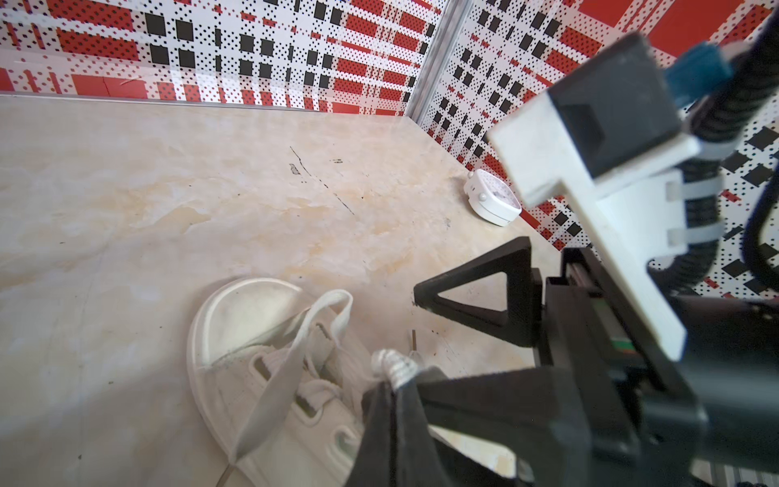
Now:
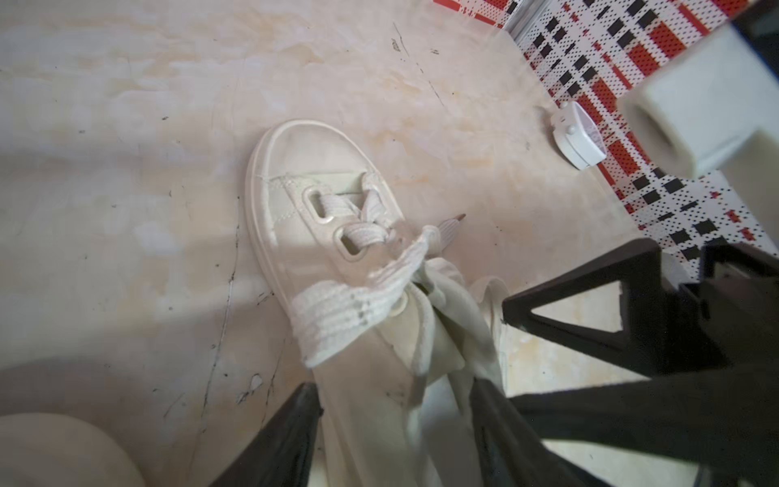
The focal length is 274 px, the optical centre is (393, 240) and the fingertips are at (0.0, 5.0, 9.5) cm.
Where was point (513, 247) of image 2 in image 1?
[453, 347]
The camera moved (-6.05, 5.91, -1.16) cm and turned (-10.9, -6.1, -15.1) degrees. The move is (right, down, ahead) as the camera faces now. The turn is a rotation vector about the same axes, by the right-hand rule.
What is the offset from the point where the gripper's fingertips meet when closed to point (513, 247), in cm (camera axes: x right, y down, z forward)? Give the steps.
Same point in image 1: (453, 347)
Lens distortion: small, but non-square pixels can throw off triangulation
Depth by eye ≈ 29.6 cm
Right of the camera = (x − centre x) × depth ÷ focal length = (513 − 393) × 29.6 ÷ 274 = 13.0 cm
Down from the camera = (y − centre y) × depth ÷ focal length = (247 − 240) × 29.6 ÷ 274 = 0.8 cm
From the fingertips = (right, down, depth) − fingertips = (13.0, 0.8, 29.6) − (0.0, 5.0, 9.5) = (13.0, -4.2, 20.1) cm
If I closed now, would that point be between the fingertips? no
